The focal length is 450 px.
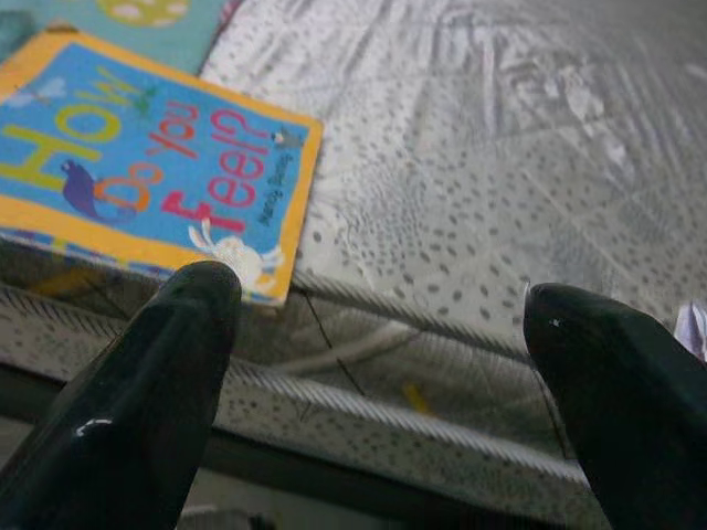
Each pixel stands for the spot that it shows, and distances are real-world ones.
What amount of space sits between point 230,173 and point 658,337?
0.242 metres

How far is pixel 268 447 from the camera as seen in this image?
38.9 centimetres

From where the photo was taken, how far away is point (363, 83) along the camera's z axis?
0.389 meters

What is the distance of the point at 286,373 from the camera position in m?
0.273

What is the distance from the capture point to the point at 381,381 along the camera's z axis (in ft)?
0.883

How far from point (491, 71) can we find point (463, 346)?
34.9cm

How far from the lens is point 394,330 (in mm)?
257

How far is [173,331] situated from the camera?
0.068 m

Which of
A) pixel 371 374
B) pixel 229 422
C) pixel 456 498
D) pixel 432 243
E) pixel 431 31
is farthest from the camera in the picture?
pixel 431 31

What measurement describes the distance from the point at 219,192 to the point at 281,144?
0.215 ft

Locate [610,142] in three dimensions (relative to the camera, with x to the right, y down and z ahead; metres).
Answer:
(0.263, -0.128, 0.464)

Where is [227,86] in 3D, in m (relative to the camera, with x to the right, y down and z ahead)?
(-0.097, -0.134, 0.333)

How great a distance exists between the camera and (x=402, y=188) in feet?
1.051

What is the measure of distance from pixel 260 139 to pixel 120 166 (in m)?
0.088

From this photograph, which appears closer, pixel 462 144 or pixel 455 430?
pixel 455 430

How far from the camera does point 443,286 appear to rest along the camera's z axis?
278 millimetres

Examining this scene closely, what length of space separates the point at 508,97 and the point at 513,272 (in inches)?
9.43

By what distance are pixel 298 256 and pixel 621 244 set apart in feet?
0.877

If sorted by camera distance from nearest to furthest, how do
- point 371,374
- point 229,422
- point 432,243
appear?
point 371,374, point 432,243, point 229,422

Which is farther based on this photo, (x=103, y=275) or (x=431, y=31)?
(x=431, y=31)

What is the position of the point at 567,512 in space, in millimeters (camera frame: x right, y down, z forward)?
(170, 200, 362)

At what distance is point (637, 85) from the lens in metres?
0.595

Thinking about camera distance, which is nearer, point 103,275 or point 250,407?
point 103,275
